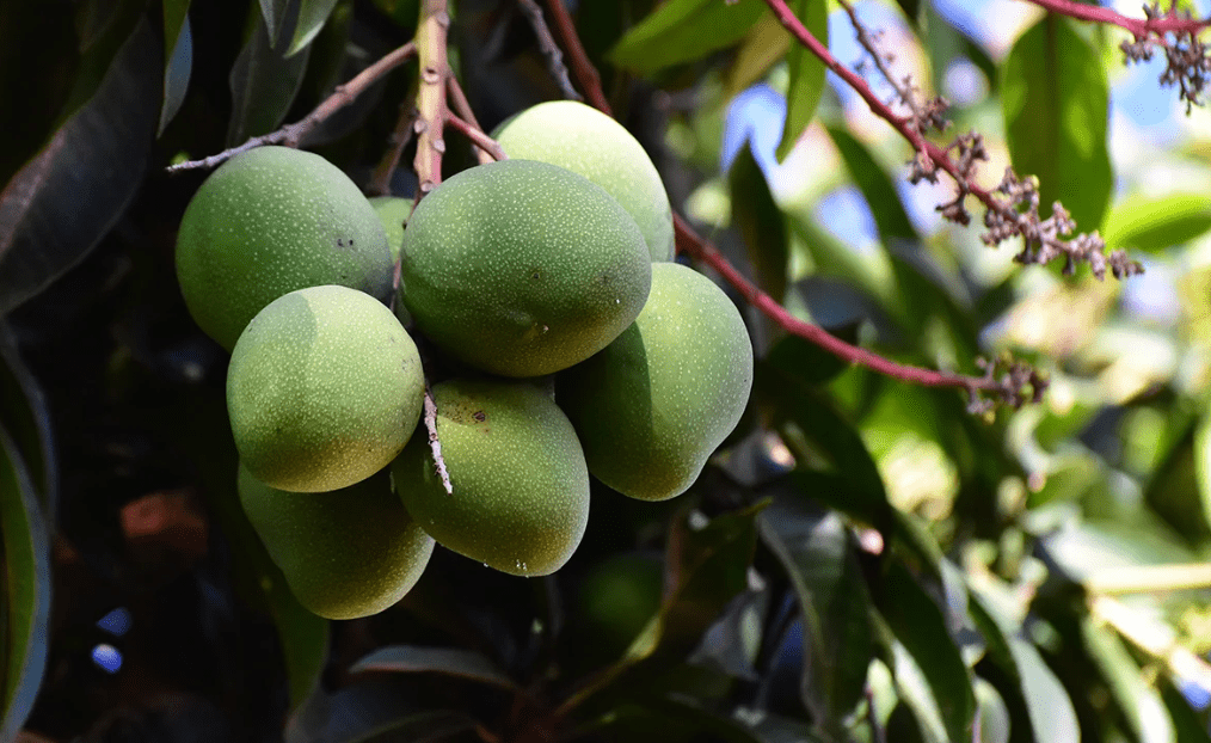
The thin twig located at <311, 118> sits 68.3 cm from the camera.
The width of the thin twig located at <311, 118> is 0.5 cm.
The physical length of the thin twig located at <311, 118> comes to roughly 10.2 cm.
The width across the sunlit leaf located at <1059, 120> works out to 5.5 cm.
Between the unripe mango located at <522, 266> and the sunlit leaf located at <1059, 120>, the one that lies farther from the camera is the sunlit leaf.
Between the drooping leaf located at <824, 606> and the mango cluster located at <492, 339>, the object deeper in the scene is the drooping leaf.
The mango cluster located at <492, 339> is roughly 17.8 cm across.
